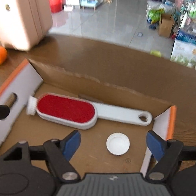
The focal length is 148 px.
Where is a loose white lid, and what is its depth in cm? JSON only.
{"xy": [118, 143], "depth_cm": 25.7}
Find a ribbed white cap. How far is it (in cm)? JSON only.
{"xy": [31, 105], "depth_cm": 26.8}
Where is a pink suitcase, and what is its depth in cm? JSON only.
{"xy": [16, 13], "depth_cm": 28.2}
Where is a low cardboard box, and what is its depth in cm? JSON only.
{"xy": [78, 76], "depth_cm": 27.6}
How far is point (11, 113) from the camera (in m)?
0.26
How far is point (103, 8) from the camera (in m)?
2.40
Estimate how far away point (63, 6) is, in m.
2.30
